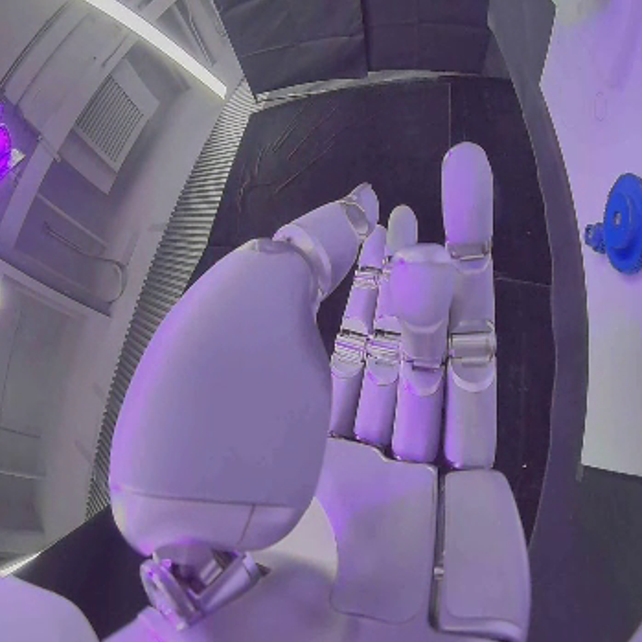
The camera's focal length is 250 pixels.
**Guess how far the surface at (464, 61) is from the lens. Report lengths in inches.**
~31.0 in.

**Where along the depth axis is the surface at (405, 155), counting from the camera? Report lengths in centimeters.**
~83.3 cm.

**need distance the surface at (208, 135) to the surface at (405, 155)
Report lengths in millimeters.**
~1461 mm.

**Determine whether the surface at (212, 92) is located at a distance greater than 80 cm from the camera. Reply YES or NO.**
YES.

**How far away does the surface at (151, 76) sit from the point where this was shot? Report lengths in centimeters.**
~133.5 cm.

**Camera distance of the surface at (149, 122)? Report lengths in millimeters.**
~1373 mm.

